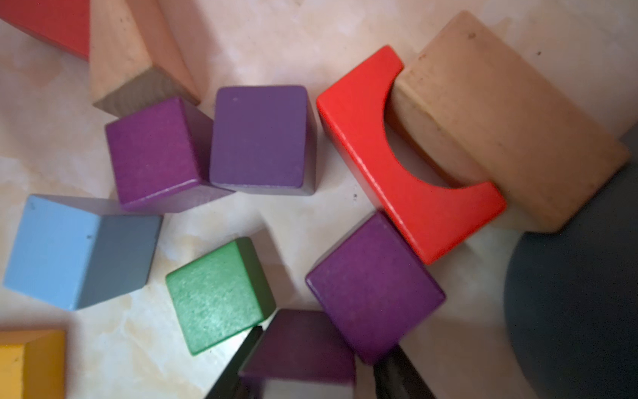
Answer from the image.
From the look of it, the point at (22, 380) is 10 cm from the camera.
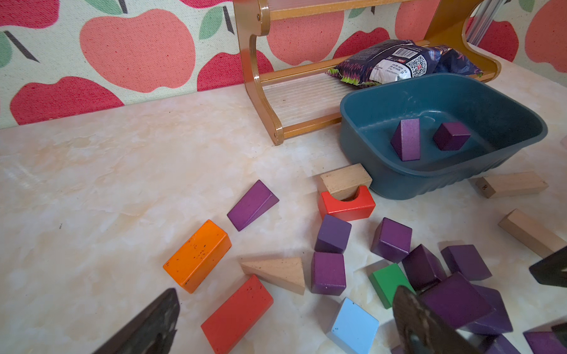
From the look of it, the point at (219, 305) is 21 cm from the camera.
